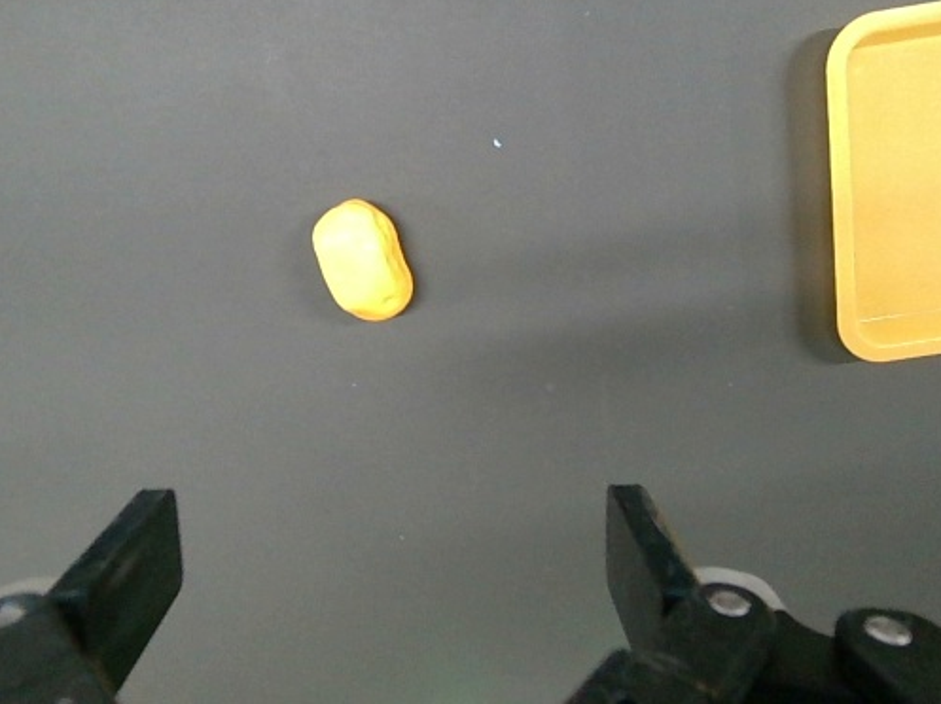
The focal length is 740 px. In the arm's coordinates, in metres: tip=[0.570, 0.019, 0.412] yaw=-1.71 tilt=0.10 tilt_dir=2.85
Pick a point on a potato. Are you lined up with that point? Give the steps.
Potato: pixel (362, 262)
Spot straight below the gripper: (436, 240)
Error right in the image: about -0.051 m
Error up in the image: about -0.007 m
Image right, in the arm's axes = (cos(yaw), sin(yaw)) = (cos(-1.71), sin(-1.71)) = (-0.139, -0.990)
Image up, in the arm's axes = (-sin(yaw), cos(yaw)) = (0.990, -0.139)
Move = error right * image right + error up * image up = -0.051 * (-0.139, -0.990) + (-0.007) * (0.990, -0.139) = (0.000, 0.051) m
Target = tip + move = (0.570, 0.019) + (0.000, 0.051) = (0.570, 0.070) m
Distance to move = sqrt(0.000^2 + 0.051^2) = 0.051 m
Lined up (within 0.02 m)? 0.051 >= 0.02, so no
